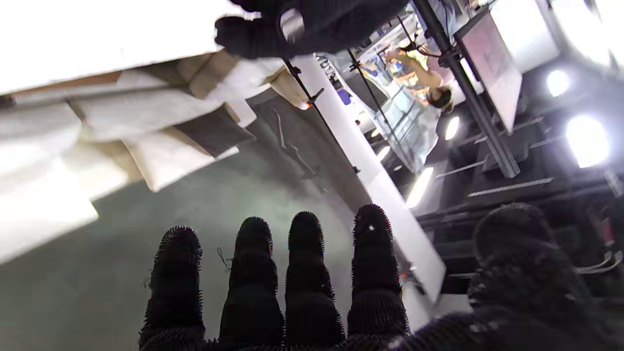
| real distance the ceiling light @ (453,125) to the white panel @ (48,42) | 503.8 centimeters |
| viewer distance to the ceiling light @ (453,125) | 445.7 centimeters |
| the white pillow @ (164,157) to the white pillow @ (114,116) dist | 14.4 centimeters |
